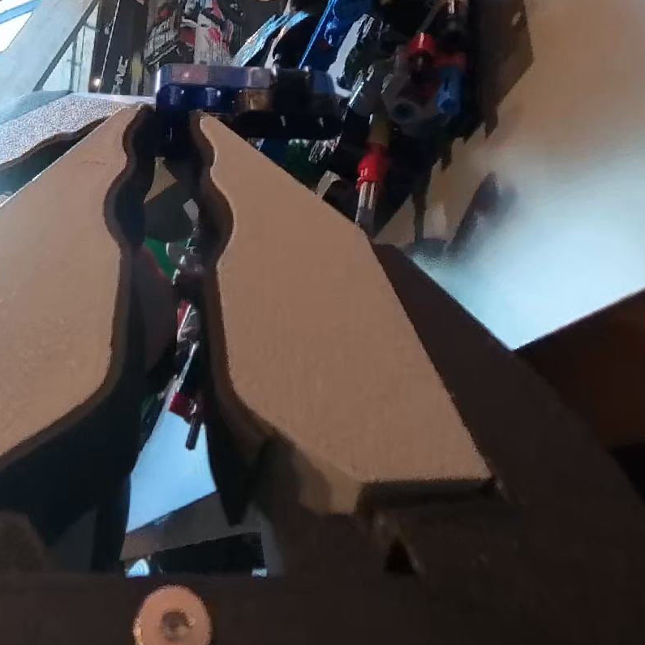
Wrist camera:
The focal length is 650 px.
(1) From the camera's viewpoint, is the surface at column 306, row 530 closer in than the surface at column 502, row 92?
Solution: Yes.
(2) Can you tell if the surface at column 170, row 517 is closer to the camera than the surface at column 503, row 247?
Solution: No.
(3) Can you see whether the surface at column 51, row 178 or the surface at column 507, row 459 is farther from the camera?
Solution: The surface at column 51, row 178.
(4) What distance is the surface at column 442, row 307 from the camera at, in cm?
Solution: About 9.2 cm.
